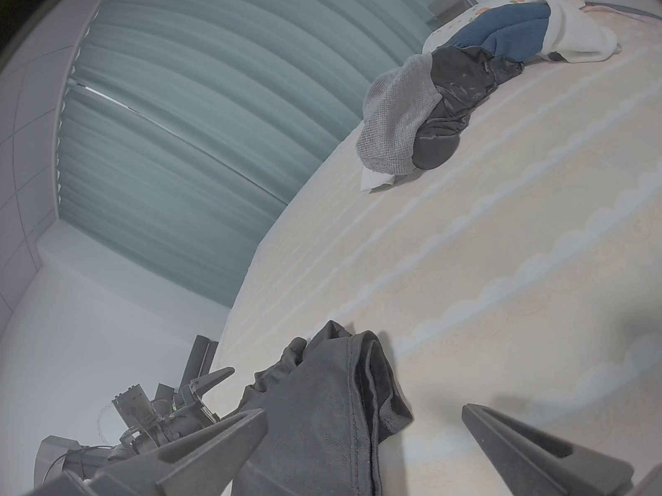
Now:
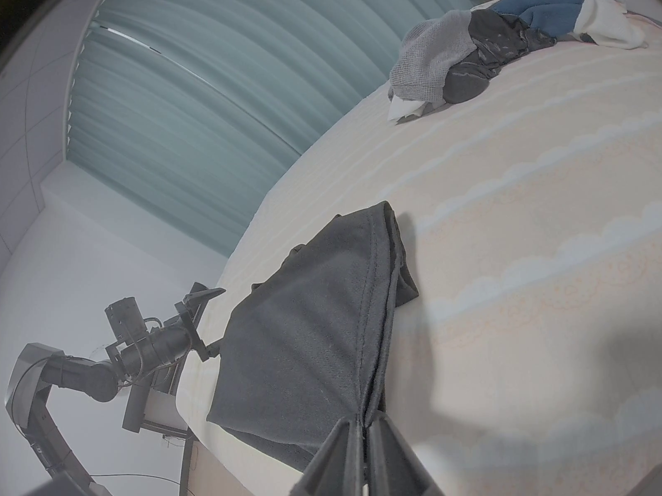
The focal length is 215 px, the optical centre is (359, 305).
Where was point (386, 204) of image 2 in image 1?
[365, 334]
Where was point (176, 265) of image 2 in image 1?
[177, 320]
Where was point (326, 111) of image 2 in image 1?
[304, 159]
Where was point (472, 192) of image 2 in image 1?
[448, 316]
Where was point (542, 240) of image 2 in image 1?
[513, 392]
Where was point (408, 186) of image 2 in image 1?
[387, 291]
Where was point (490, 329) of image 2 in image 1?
[459, 476]
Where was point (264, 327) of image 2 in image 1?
[271, 433]
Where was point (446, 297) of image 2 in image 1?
[424, 439]
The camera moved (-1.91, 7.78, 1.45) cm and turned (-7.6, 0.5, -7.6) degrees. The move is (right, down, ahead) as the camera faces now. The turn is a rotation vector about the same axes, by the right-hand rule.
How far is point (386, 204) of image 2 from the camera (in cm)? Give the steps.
Match in image 1: (365, 334)
Lens distortion: small
Corrected for the turn = (365, 334) rotated by (7.6, -0.5, 7.6) degrees = (361, 306)
Disparity in y = 306 - 204 = 102 px
Pixels from centre = 306 - 305 = 1 px
Depth = (focal length · move down - pixels from centre · move ahead) / disparity = (215 · 7.78 - 1 · 1.45) / 102 = (1672.7 - 1.45) / 102 = 1671.25 / 102 = 16.4 cm
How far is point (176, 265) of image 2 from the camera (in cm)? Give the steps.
Match in image 1: (177, 320)
Lens distortion: too large to triangulate
Depth ≈ 185.1 cm
